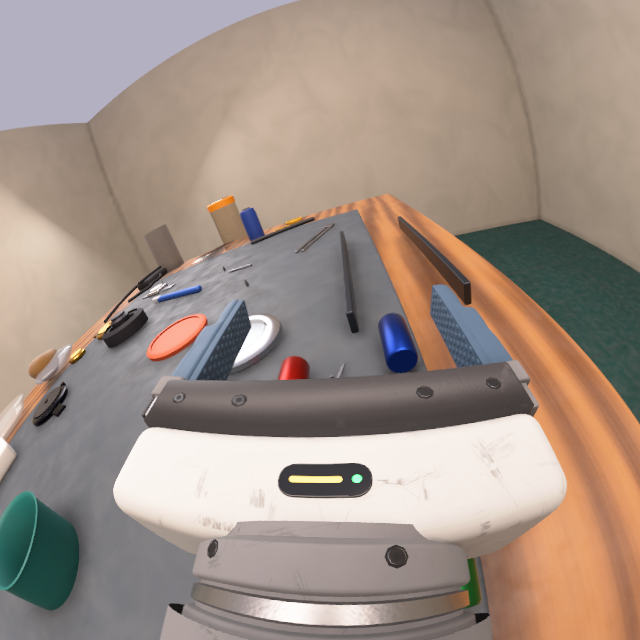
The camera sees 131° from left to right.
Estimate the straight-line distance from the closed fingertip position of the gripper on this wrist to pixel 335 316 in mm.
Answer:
155

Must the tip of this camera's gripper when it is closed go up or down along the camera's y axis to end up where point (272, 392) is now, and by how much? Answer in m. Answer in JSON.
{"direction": "down", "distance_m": 0.028}

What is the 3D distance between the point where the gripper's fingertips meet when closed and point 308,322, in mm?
165

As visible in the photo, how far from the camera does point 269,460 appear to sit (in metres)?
0.055

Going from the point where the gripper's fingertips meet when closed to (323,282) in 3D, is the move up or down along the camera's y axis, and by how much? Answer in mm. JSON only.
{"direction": "up", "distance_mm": 47}

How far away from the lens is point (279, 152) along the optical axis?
6.835ft

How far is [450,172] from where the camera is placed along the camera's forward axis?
6.809 ft

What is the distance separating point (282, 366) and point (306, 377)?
0.075ft

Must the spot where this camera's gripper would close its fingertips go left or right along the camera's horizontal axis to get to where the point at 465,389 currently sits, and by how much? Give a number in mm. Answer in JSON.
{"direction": "right", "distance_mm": 28}

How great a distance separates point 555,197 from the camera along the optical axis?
179.3 cm

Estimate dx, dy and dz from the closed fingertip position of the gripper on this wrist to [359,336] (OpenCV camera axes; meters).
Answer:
(0.028, 0.024, 0.109)

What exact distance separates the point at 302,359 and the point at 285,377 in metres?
0.026

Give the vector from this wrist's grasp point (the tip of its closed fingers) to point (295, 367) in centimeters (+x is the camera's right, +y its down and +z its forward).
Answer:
(-3.1, 4.6, 5.9)

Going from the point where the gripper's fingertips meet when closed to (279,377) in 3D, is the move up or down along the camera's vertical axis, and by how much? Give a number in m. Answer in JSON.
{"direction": "down", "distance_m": 0.054}

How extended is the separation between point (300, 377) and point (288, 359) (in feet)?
0.077

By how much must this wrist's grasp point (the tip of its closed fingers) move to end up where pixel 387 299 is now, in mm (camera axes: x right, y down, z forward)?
(67, -15, 150)

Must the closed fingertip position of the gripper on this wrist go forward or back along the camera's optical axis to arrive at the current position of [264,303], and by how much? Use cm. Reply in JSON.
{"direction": "forward", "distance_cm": 25.2}

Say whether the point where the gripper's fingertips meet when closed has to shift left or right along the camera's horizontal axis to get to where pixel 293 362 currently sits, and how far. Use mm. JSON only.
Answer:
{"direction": "left", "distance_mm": 33}

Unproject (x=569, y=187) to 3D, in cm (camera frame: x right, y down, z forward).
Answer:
(217.4, -115.4, 154.2)

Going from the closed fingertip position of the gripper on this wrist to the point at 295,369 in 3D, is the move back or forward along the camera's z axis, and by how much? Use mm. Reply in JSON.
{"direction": "forward", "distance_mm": 57}
